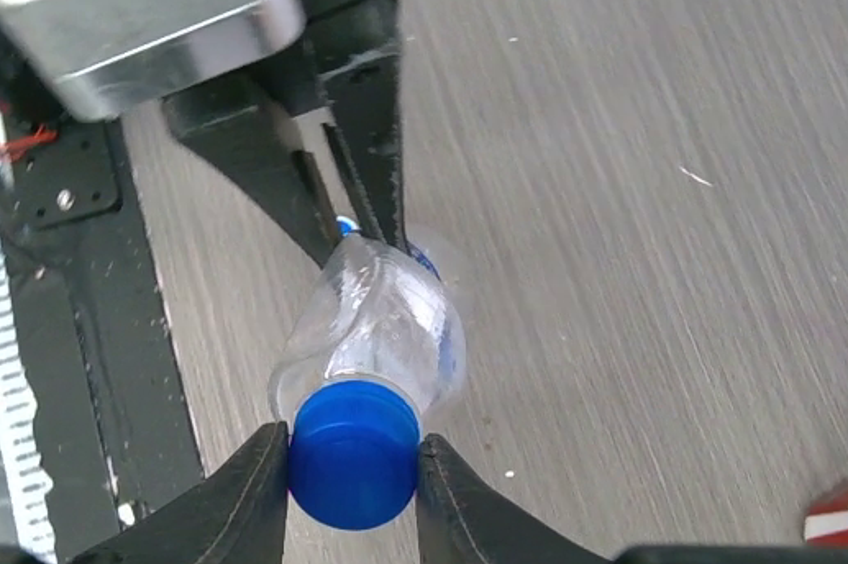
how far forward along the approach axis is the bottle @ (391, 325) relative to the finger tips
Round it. About 5 centimeters
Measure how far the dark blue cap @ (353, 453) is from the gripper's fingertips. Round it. About 1 centimeter
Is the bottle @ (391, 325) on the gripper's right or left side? Right
